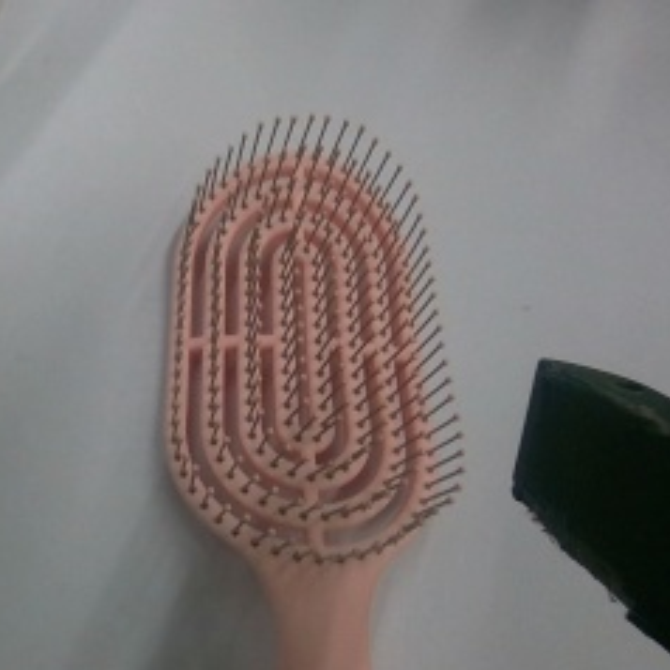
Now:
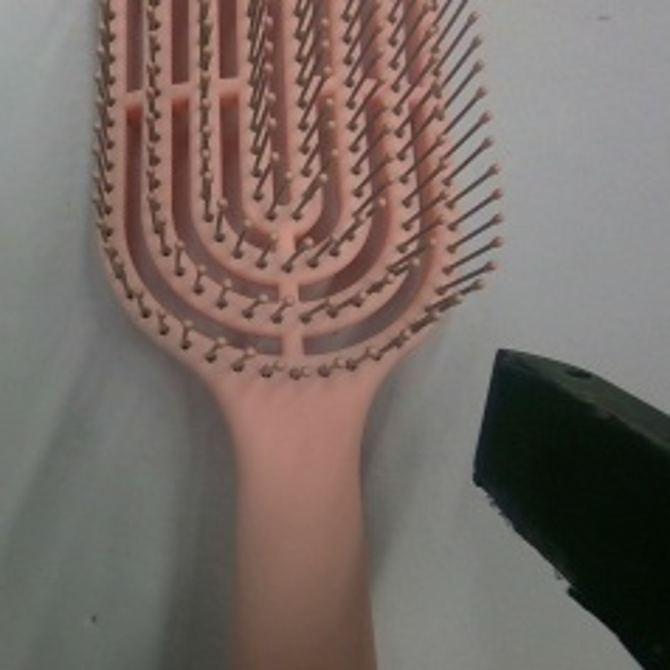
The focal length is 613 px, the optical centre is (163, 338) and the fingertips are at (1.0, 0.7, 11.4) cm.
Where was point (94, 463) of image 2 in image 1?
[150, 627]
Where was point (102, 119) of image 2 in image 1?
[170, 354]
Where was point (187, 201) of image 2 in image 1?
[235, 421]
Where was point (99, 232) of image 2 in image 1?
[167, 438]
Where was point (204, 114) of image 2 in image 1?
[249, 359]
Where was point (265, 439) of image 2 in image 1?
[297, 609]
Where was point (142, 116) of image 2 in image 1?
[202, 356]
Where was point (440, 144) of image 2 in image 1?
[418, 395]
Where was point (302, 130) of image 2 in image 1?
[320, 377]
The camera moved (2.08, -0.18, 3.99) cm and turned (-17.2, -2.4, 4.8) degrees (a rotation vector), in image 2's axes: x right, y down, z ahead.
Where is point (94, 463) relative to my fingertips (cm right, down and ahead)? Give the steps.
In image 1: (150, 627)
Lens distortion: small
Without the rotation = (150, 627) rotated by (17.2, 2.4, -4.8) degrees = (191, 424)
Shift in x = 191 − 94 = 97 px
Pixels from centre = 191 − 163 = 28 px
Depth = (focal length × move right − pixels from centre × move ahead) ÷ shift = (613 × 2.08 − 28 × 3.99) ÷ 97 = (1275.04 − 111.72) ÷ 97 = 1163.32 ÷ 97 = 12.0 cm
Right of the camera = (x − centre x) × depth ÷ focal length = (94 − 163) × 12.0 ÷ 613 = -1.4 cm
Down from the camera = (y − centre y) × depth ÷ focal length = (463 − 338) × 12.0 ÷ 613 = 2.4 cm
Offset = (right, down, depth) − fingertips = (-1.4, 2.4, 12.0) − (1.0, 0.7, 11.4) = (-2.4, 1.7, 0.6) cm
Is that point where the fingertips would close? no
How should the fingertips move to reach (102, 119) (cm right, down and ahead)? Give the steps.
In image 1: (170, 354)
Lens distortion: small
Without the rotation = (170, 354) rotated by (17.2, 2.4, -4.8) degrees = (190, 164)
Shift in x = 190 − 102 = 88 px
Pixels from centre = 190 − 163 = 27 px
Depth = (focal length × move right − pixels from centre × move ahead) ÷ shift = (613 × 2.08 − 27 × 3.99) ÷ 88 = (1275.04 − 107.73) ÷ 88 = 1167.31 ÷ 88 = 13.3 cm
Right of the camera = (x − centre x) × depth ÷ focal length = (102 − 163) × 13.3 ÷ 613 = -1.3 cm
Down from the camera = (y − centre y) × depth ÷ focal length = (119 − 338) × 13.3 ÷ 613 = -4.8 cm
Offset = (right, down, depth) − fingertips = (-1.3, -4.8, 13.3) − (1.0, 0.7, 11.4) = (-2.3, -5.5, 1.9) cm
Is that point where the fingertips would close? no
